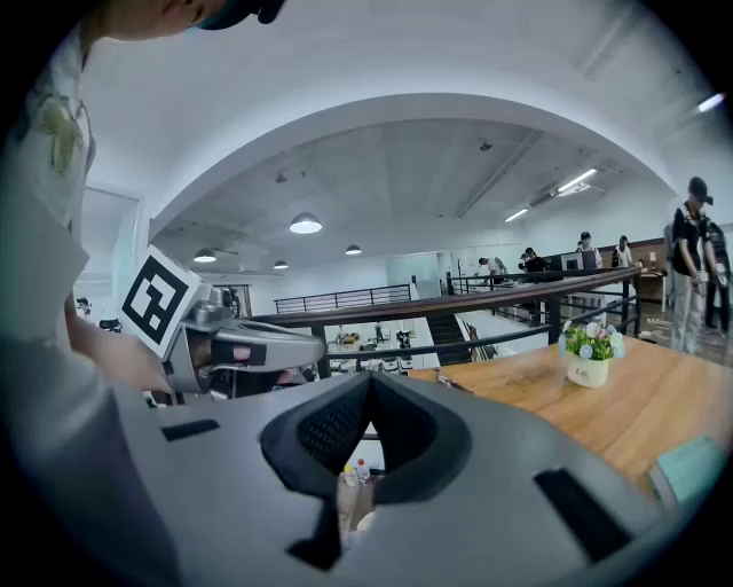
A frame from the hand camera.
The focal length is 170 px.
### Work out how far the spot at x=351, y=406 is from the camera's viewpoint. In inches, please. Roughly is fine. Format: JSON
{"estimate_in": 3}

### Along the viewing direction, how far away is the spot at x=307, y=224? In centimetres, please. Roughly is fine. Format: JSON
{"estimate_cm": 247}

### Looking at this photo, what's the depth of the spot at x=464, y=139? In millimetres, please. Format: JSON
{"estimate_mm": 2267}

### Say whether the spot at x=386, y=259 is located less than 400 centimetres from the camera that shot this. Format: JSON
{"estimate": false}

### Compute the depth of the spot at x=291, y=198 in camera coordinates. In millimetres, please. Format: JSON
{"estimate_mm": 3515}

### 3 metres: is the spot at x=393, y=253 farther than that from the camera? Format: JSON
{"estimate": true}

